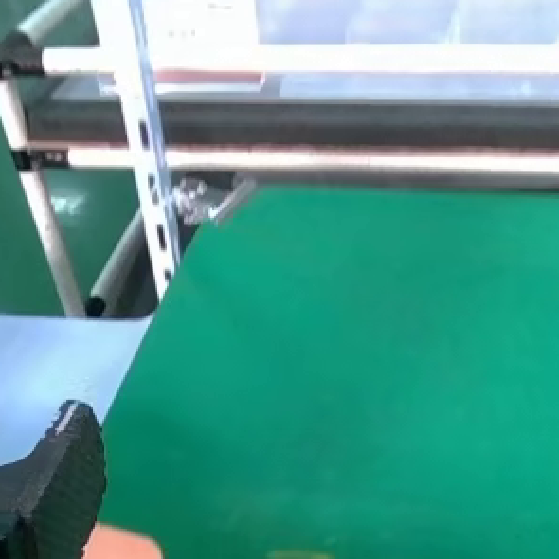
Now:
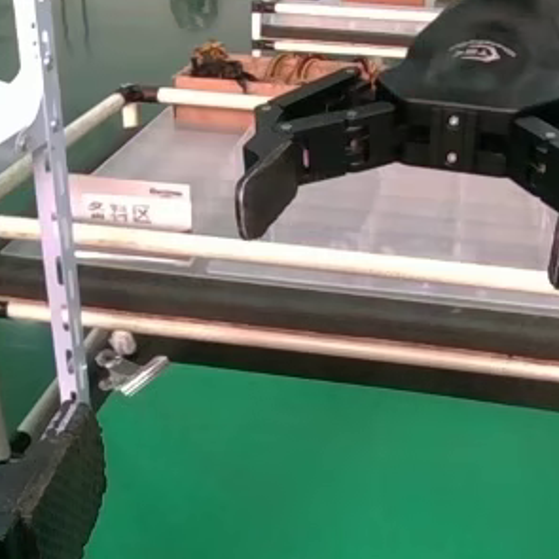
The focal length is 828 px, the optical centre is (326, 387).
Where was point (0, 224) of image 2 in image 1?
[51, 59]
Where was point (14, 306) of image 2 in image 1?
[75, 152]
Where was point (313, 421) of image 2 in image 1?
[432, 229]
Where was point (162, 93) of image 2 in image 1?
out of view
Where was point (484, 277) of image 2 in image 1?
out of view
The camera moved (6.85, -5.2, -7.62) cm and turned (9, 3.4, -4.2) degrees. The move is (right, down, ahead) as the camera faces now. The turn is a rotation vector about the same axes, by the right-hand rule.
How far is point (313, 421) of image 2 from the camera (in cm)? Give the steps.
Match in image 1: (432, 229)
Lens distortion: small
With the camera's turn undone = (432, 229) rotated by (-9, -3.4, 4.2) degrees = (387, 368)
Disparity in x = 387 - 313 = 74 px
Pixels from centre = 387 - 326 = 61 px
Depth = (focal length * move right - pixels from centre * move ahead) / disparity = (828 * 6.85 - 61 * (-7.62)) / 74 = (5671.8 - (-464.82)) / 74 = 6136.62 / 74 = 82.9 cm
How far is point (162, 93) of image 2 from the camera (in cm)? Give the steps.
Match in image 1: out of view, so can't triangulate
Depth by eye: about 148.1 cm
